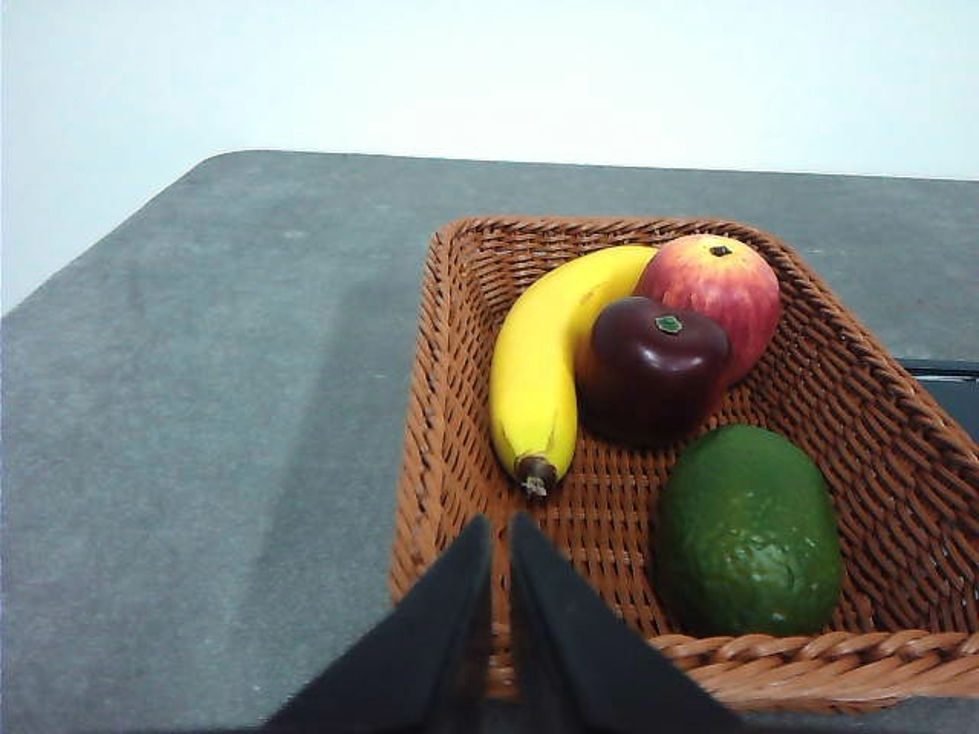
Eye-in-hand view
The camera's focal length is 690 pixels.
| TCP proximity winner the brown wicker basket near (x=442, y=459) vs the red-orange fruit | The brown wicker basket. |
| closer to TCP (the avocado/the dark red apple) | The avocado. |
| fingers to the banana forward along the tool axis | 16.5 centimeters. |
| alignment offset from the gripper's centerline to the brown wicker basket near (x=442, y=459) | Left by 2.0 centimeters, down by 3.7 centimeters. |
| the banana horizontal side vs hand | Right. |
